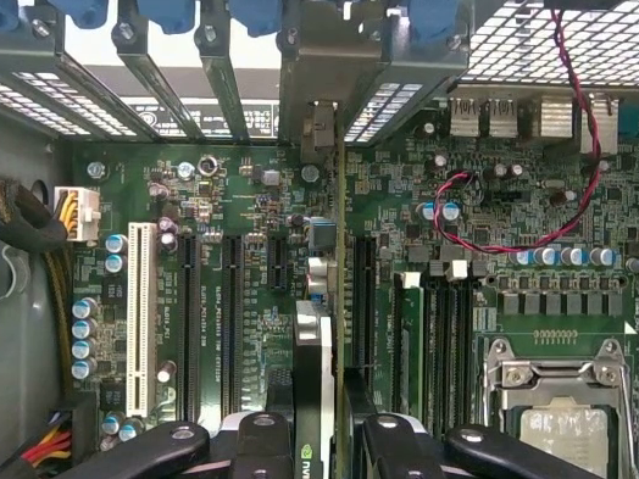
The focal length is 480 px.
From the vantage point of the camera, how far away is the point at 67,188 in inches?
7.71

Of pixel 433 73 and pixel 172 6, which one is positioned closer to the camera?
pixel 172 6

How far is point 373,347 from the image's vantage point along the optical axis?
0.749ft

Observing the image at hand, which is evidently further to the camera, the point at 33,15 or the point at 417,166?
the point at 417,166

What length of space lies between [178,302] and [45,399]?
0.070 metres

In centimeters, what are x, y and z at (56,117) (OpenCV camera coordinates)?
(-9.9, -4.6, 17.5)

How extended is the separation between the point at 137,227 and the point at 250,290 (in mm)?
59

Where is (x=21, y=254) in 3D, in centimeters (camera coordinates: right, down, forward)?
(-11.6, 0.6, 18.0)

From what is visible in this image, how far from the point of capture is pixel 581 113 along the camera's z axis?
210 mm

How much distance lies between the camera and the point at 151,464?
8.4 centimetres

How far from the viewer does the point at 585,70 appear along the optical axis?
183 millimetres

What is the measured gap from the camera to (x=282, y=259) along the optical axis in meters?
0.225

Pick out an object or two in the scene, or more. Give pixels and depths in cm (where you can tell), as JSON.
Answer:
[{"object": "gpu", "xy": [315, 393]}, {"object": "motherboard", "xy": [235, 194], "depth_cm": 22.5}]

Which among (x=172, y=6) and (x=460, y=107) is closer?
(x=172, y=6)

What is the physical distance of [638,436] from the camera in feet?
0.793

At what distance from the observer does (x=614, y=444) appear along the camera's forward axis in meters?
0.235

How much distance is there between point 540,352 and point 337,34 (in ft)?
0.622

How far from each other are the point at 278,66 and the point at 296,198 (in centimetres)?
10.1
